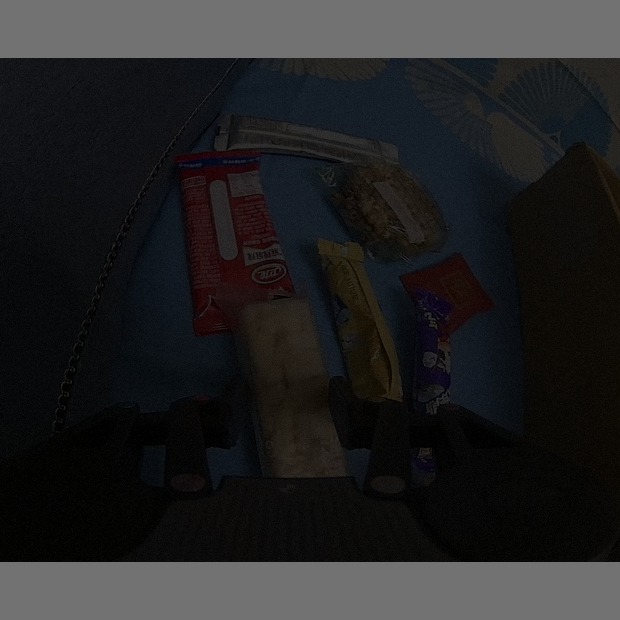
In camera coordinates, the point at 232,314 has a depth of 19.0 cm.
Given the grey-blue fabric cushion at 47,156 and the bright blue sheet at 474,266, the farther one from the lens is the bright blue sheet.
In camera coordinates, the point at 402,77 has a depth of 37.8 cm.
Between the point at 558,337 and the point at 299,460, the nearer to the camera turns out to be the point at 299,460.
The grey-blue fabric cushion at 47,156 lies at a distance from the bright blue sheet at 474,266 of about 30.8 cm.
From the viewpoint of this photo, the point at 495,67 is 35.1 cm away.
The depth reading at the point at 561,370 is 21.4 cm.
